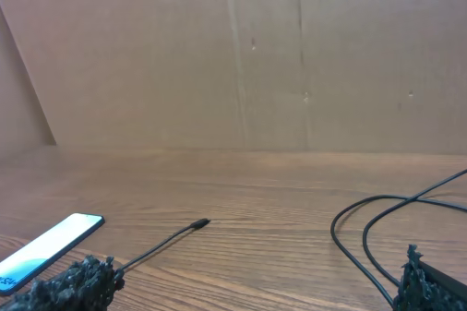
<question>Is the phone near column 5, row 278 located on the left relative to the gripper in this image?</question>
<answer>yes</answer>
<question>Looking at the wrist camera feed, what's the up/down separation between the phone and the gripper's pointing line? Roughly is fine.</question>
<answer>down 222 mm</answer>
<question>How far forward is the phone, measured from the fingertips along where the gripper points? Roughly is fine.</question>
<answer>214 mm</answer>
